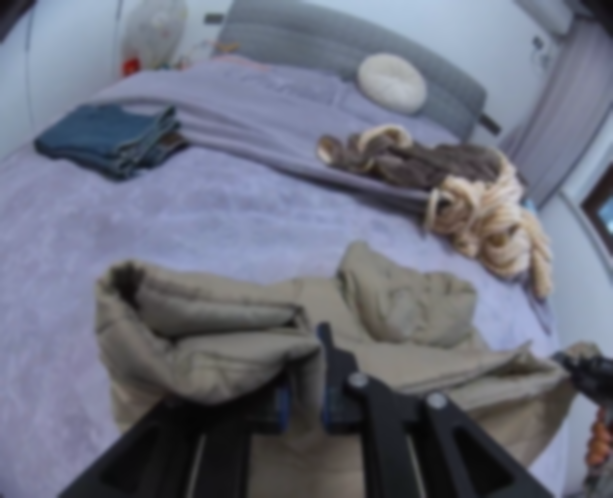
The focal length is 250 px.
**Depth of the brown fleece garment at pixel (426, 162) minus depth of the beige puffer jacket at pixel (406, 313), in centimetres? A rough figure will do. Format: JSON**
{"estimate_cm": 16}

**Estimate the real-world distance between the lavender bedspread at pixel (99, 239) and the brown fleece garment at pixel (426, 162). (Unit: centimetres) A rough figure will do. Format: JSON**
{"estimate_cm": 61}

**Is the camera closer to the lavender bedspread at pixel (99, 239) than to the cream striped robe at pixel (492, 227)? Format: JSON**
{"estimate": true}

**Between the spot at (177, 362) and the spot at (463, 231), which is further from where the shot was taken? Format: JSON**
{"estimate": "spot at (463, 231)"}

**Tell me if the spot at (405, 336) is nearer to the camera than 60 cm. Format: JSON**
{"estimate": true}

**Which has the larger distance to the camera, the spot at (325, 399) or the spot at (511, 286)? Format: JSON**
{"estimate": "spot at (511, 286)"}

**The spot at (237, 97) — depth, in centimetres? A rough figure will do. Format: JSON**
{"estimate_cm": 71}

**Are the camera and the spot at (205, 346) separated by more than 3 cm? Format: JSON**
{"estimate": true}

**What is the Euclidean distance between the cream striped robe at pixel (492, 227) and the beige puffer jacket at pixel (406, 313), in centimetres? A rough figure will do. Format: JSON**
{"estimate_cm": 39}

